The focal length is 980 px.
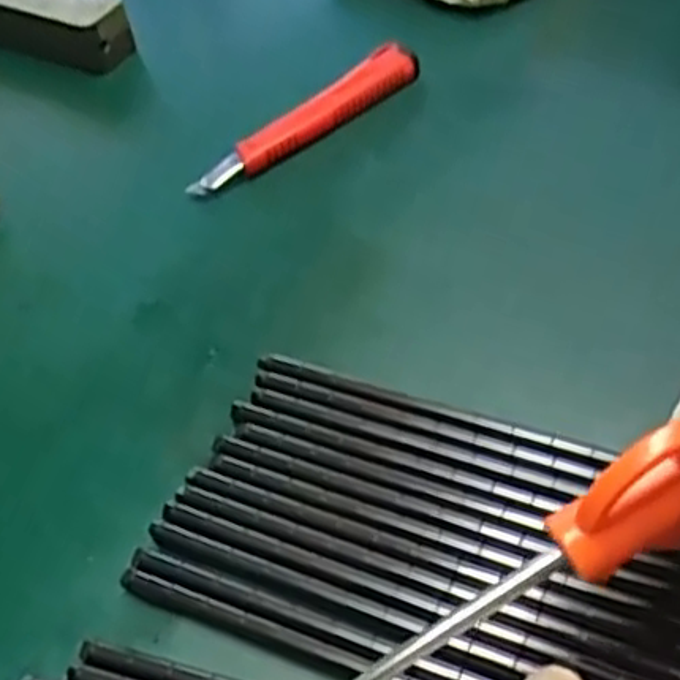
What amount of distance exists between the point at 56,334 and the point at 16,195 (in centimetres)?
10.9

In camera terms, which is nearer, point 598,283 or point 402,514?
point 402,514

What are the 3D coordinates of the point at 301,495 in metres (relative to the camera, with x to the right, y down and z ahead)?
(-0.013, 0.053, 0.333)

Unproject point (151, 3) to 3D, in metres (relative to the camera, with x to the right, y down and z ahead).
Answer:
(-0.130, -0.231, 0.680)

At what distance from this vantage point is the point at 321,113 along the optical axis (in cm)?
47.9

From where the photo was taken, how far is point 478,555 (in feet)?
1.017

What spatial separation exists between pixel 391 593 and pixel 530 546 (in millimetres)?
47

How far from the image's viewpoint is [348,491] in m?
0.332

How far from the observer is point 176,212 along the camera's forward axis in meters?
0.457

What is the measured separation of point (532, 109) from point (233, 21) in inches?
9.76

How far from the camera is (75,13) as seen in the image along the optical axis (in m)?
0.530

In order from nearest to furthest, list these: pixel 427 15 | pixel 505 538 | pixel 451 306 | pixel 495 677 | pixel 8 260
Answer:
1. pixel 495 677
2. pixel 505 538
3. pixel 451 306
4. pixel 8 260
5. pixel 427 15

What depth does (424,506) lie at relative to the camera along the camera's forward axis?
325mm

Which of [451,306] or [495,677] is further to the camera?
[451,306]

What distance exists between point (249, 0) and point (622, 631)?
19.14 inches

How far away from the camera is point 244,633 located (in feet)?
0.994

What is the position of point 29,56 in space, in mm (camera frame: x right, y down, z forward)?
(-185, -168, 583)

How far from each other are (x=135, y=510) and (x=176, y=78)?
42.0cm

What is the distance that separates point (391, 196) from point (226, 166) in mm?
82

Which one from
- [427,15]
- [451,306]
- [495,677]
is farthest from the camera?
[427,15]

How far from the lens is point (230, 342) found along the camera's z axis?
39.0 centimetres

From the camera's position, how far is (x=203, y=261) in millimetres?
425

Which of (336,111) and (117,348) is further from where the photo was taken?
(336,111)
